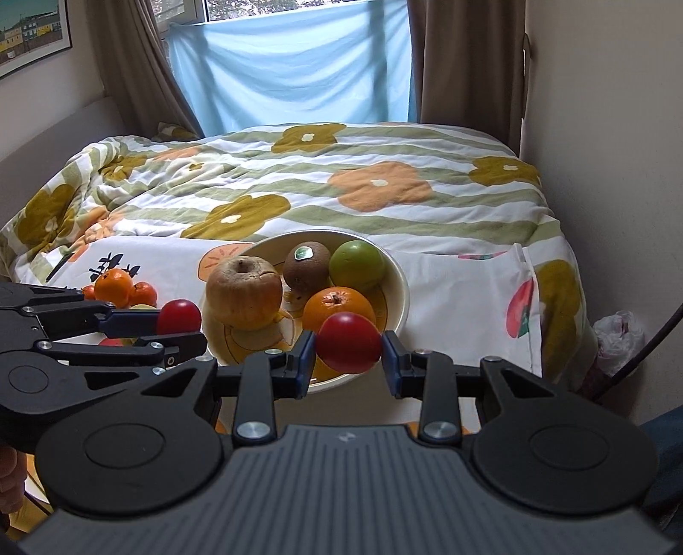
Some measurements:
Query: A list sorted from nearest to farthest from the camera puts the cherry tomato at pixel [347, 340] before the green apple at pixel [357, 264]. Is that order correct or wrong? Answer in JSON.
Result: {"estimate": "correct"}
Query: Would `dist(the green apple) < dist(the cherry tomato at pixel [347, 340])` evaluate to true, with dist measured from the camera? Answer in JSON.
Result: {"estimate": "no"}
